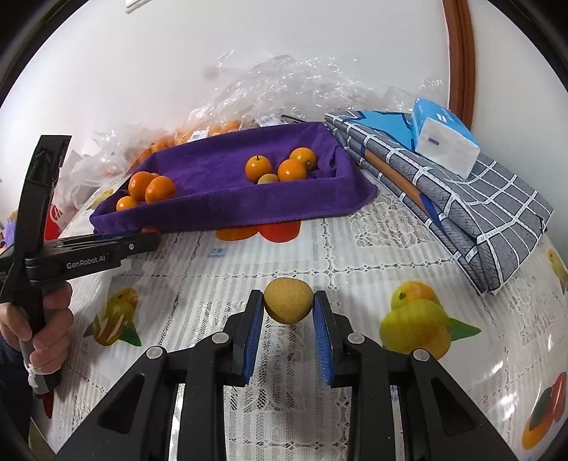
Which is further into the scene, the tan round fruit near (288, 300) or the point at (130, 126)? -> The point at (130, 126) is deeper.
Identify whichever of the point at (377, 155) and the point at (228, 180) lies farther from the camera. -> The point at (228, 180) sits farther back.
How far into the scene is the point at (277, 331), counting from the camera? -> 13.2 cm or so.
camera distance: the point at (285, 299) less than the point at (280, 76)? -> Yep
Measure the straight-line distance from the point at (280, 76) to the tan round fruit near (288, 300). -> About 47.6 cm.
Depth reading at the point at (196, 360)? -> 6.3 cm, roughly.
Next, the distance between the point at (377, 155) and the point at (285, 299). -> Approximately 19.5 cm.
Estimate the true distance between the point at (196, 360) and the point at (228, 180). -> Estimated: 24.7 cm.
